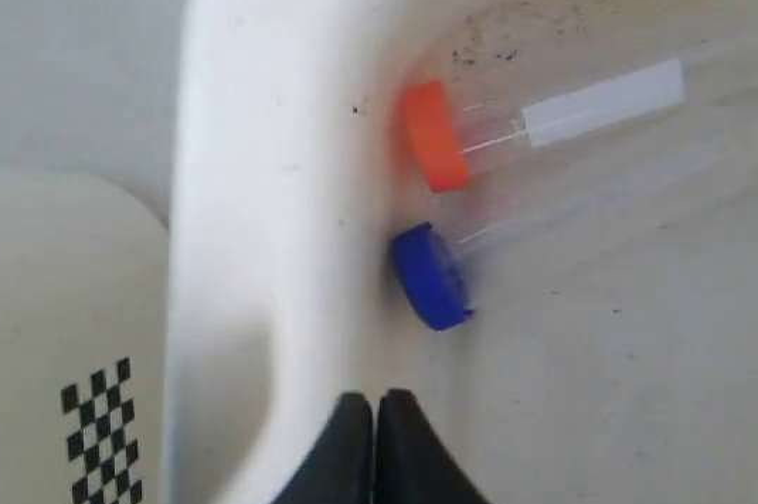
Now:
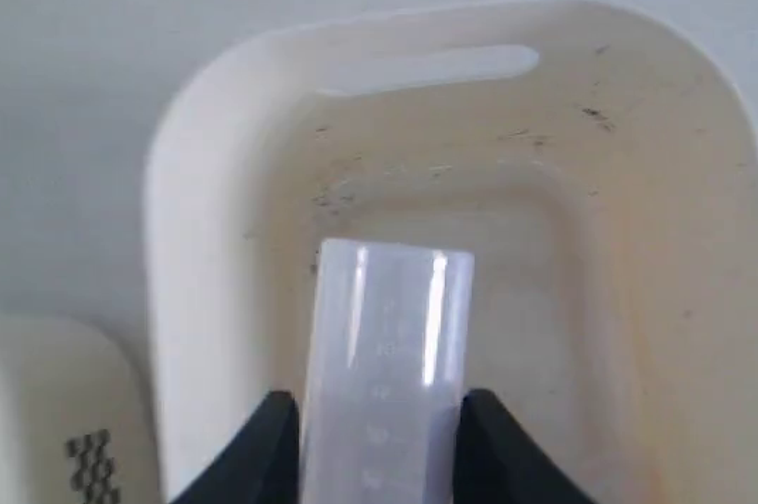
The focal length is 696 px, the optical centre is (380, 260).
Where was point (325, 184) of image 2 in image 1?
[474, 33]
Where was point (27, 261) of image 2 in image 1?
[40, 97]
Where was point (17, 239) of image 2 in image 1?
[27, 64]
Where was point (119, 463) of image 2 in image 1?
[144, 403]
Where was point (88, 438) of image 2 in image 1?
[98, 377]
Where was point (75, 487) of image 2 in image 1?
[72, 455]
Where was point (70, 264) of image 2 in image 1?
[96, 108]
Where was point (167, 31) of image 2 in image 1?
out of view
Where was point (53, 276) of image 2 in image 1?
[73, 124]
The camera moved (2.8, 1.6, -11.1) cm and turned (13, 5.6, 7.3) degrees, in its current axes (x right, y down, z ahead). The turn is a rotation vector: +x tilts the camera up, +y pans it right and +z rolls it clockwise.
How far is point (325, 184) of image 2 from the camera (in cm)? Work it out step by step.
Match in image 1: (474, 33)
Lens distortion: small
With the camera's turn undone = (474, 33) rotated by (-13, -5.6, -7.3) degrees = (384, 194)
Shift in x = 384 - 325 = 59 px
Pixels from centre = 384 - 380 = 4 px
Depth = (focal length · move right - pixels from centre · move ahead) / shift = (696 · 2.8 - 4 · (-11.1)) / 59 = (1948.8 - (-44.4)) / 59 = 1993.2 / 59 = 33.8 cm
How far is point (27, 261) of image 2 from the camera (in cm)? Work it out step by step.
Match in image 1: (40, 97)
Lens distortion: small
With the camera's turn undone = (40, 97) rotated by (-13, -5.6, -7.3) degrees = (-49, 303)
Shift in x = -49 - 27 = -76 px
Pixels from centre = -49 - 380 = -429 px
Depth = (focal length · move right - pixels from centre · move ahead) / shift = (696 · 2.8 - (-429) · (-11.1)) / (-76) = (1948.8 - 4761.9) / (-76) = -2813.1 / (-76) = 37.0 cm
